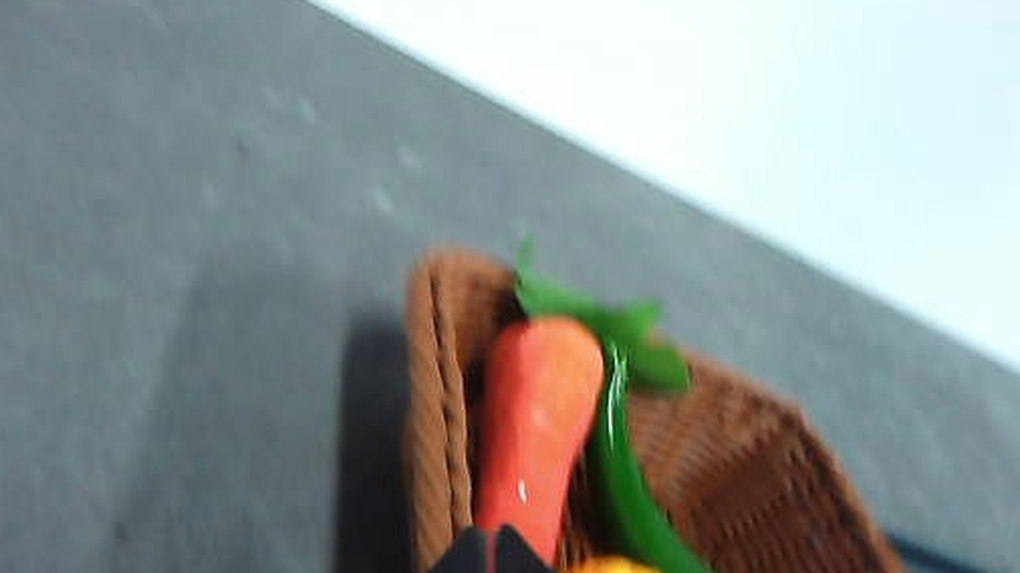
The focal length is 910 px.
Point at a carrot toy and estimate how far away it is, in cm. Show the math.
Pixel: (537, 420)
Edges: (482, 424), (582, 447)
Size in pixels = sqrt((582 - 482)^2 + (447 - 424)^2) = 103 px
Actual size ≈ 3.4 cm
Distance from the camera = focal length * actual size / size in pixels = 910 * 3.4 / 103 = 30.0 cm
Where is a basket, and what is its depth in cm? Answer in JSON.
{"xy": [779, 513], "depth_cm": 37.4}
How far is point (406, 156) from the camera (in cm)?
56.1
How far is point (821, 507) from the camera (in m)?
0.363
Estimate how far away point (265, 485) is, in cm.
29.1
